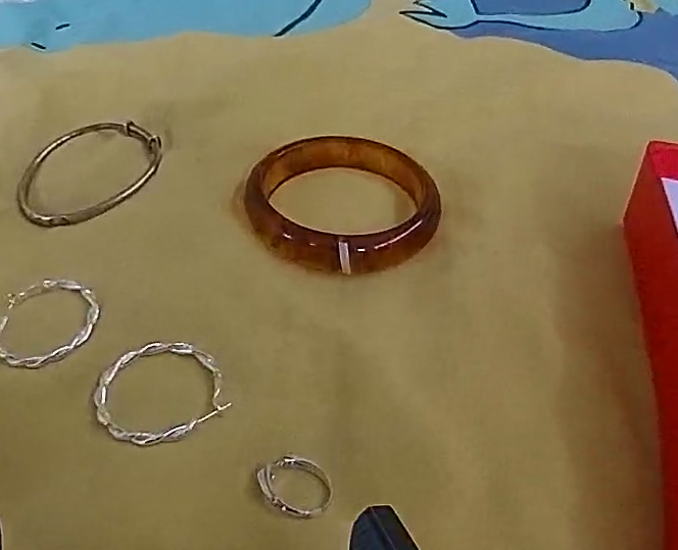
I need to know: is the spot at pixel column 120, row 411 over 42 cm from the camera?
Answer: no
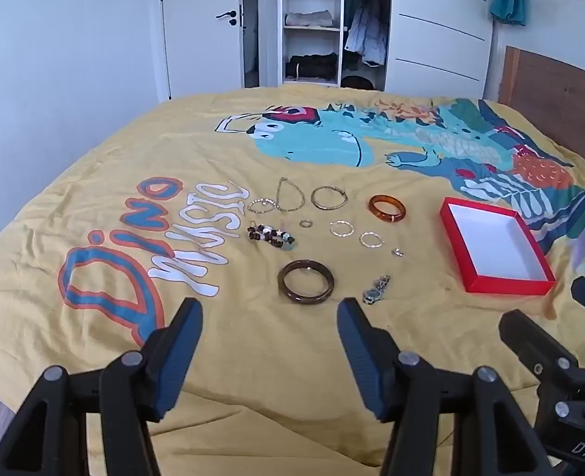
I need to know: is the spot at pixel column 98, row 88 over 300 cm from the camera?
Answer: no
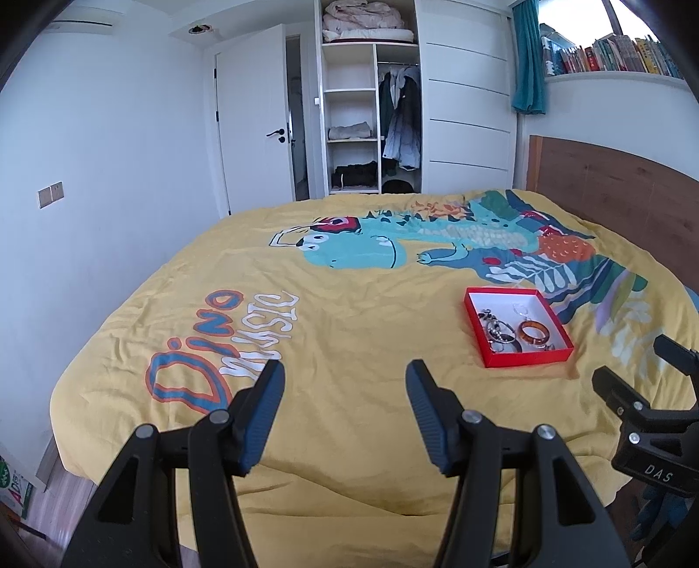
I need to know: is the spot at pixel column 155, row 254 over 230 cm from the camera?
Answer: no
